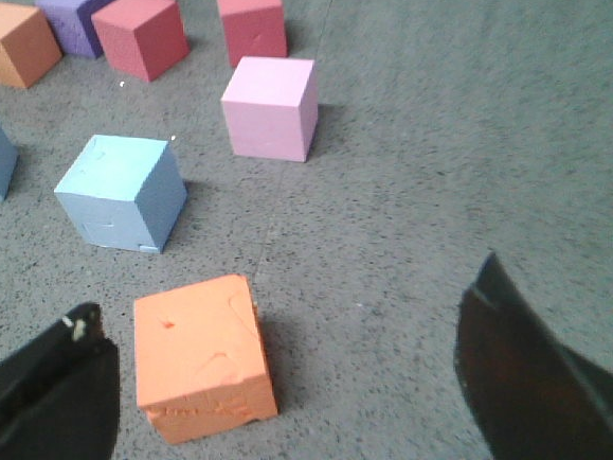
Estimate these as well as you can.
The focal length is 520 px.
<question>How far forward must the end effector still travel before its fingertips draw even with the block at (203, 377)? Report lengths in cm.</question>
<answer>Still 10.9 centimeters.</answer>
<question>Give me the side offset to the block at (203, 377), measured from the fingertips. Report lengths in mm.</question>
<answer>Looks like 37 millimeters to the left.</answer>
